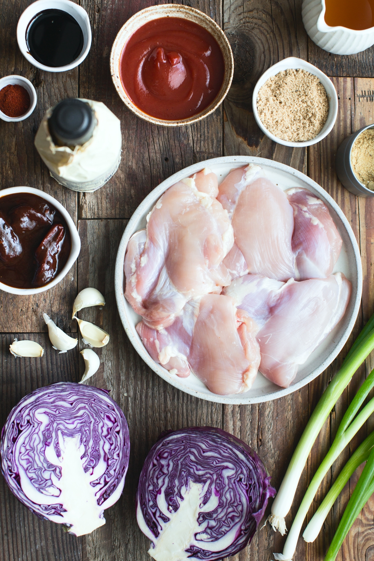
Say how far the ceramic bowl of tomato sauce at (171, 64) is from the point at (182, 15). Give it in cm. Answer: ~5.5 centimetres
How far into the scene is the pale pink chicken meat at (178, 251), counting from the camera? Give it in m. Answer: ~0.495 metres
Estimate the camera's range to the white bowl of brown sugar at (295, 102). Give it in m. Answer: ~0.512 metres
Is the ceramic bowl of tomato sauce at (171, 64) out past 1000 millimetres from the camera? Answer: no
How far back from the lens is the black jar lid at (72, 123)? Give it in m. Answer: ~0.410 metres
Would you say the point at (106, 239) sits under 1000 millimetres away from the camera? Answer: yes
